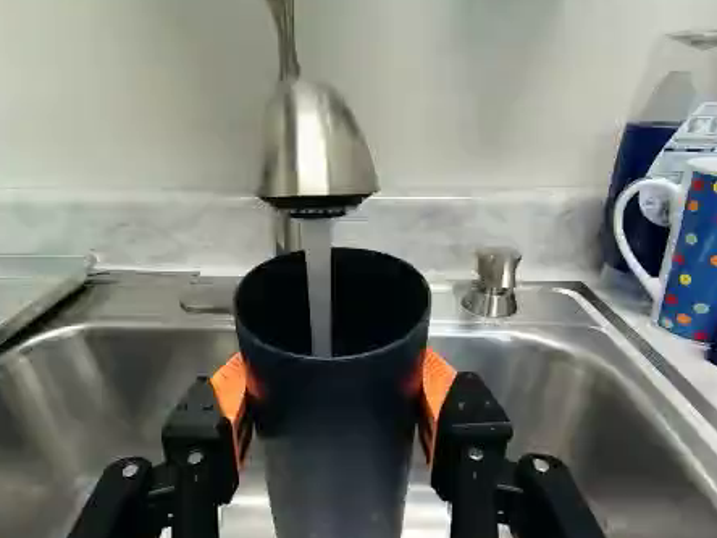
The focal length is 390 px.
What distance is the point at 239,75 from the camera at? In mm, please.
414 mm
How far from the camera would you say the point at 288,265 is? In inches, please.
5.9 in
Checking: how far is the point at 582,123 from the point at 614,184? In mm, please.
86 mm
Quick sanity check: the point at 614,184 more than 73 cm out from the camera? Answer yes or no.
no
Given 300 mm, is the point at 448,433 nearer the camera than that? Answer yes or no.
yes
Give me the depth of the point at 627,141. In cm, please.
38.2 cm
